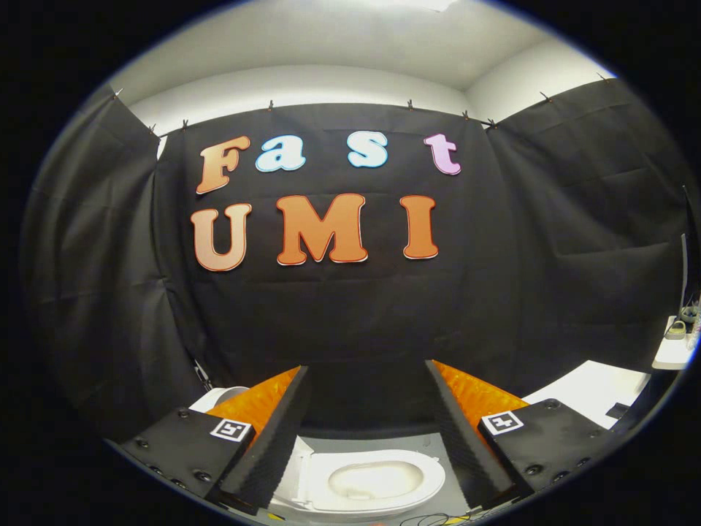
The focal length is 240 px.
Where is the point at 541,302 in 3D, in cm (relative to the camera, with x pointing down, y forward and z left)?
(22.1, 91.3, -96.4)

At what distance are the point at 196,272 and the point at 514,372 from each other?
183.6 cm

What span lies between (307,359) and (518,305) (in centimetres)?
111.8

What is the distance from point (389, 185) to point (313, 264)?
535mm

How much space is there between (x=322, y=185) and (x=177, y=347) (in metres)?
1.151

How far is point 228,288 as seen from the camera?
100.7cm

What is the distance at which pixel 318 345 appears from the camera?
1.005 meters

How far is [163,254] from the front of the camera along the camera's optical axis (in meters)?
0.949

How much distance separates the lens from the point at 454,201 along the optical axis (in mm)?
1077

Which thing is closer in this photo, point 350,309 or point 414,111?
point 350,309

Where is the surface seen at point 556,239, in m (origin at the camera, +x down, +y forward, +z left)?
(-0.151, 0.851, -1.006)

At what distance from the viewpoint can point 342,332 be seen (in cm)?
100.2

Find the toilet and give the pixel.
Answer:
[369, 482]

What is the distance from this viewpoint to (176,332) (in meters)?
0.909

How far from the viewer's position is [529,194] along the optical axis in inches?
38.86

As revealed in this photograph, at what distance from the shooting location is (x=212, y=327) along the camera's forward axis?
3.350 feet
